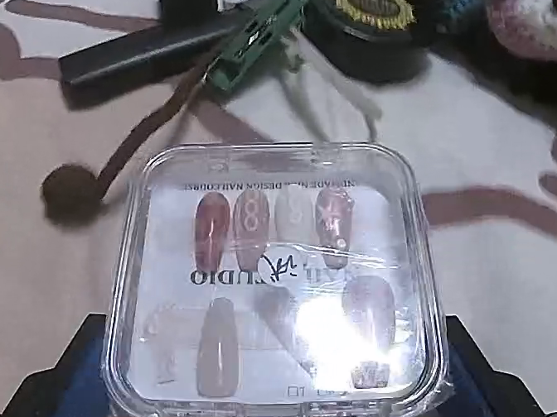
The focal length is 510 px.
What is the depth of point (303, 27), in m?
0.172
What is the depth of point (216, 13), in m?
0.190
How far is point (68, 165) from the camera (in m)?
0.142
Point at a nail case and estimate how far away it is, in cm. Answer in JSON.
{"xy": [318, 325], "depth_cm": 11.1}
